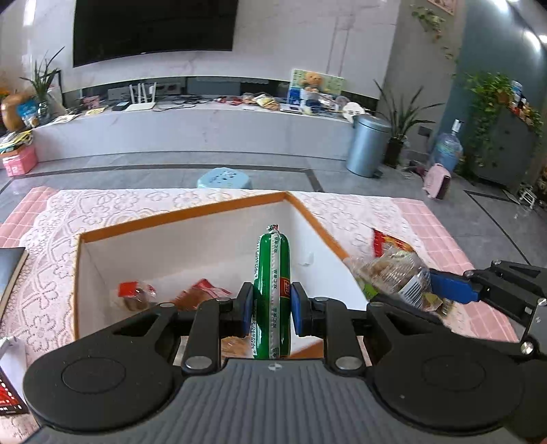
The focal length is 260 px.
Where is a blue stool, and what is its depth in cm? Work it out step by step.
Position in the image: (219, 178)
Edges: (200, 177), (249, 178)
Span in the image = √((249 - 200)² + (178 - 177)²) = 49 px
Physical span ≈ 21.5 cm
Distance = focal length × physical span / span in the image = 260 × 21.5 / 49 = 114.1 cm
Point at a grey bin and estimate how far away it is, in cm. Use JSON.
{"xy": [373, 131], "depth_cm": 145.0}
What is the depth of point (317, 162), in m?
1.701
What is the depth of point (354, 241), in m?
0.476
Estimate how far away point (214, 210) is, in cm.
32.4
